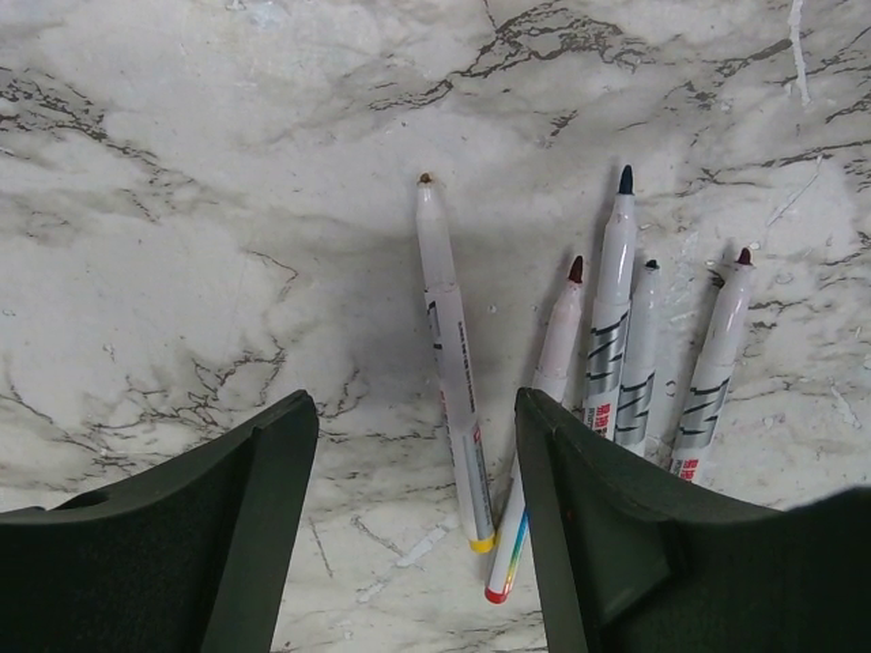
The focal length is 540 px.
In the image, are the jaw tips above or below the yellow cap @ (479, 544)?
In the image, the jaw tips are above the yellow cap @ (479, 544).
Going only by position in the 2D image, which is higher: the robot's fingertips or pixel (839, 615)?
In the 2D image, the robot's fingertips appear higher than pixel (839, 615).
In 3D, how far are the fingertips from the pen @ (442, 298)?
Around 3.0 cm to the pen @ (442, 298).
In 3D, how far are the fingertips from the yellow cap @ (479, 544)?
Around 7.4 cm to the yellow cap @ (479, 544).
